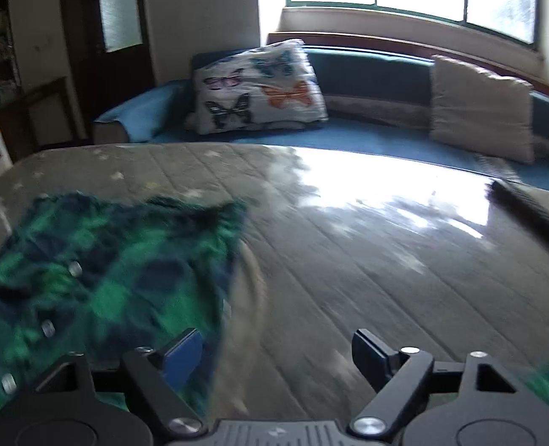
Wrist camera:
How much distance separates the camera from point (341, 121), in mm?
About 1581 millimeters.

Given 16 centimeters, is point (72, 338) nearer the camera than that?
No.

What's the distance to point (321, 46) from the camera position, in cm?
About 173.9 centimeters.

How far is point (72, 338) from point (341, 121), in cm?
About 159.7 centimeters.

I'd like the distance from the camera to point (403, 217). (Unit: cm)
About 31.6 centimeters.

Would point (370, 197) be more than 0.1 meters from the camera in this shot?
Yes.

